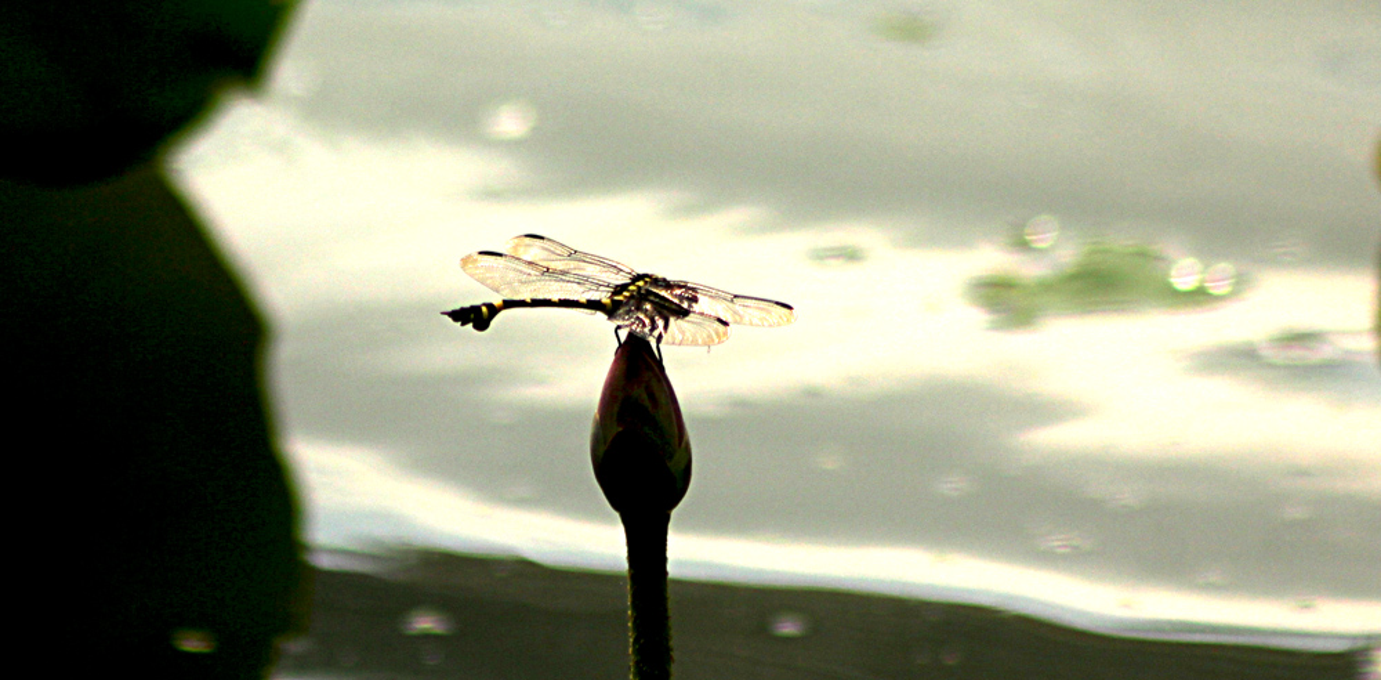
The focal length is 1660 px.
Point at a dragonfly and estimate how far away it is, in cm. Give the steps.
Location: (611, 295)
Edge pixels: (461, 267), (790, 322)
Apparent size = √((790 - 461)² + (322 - 267)²) = 334 px
Actual size ≈ 8.8 cm
Depth = focal length · actual size / apparent size = 1660 · 8.8 / 334 = 43.7 cm
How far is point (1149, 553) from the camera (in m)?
0.63
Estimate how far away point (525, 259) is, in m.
0.47
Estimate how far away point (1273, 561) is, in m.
0.62
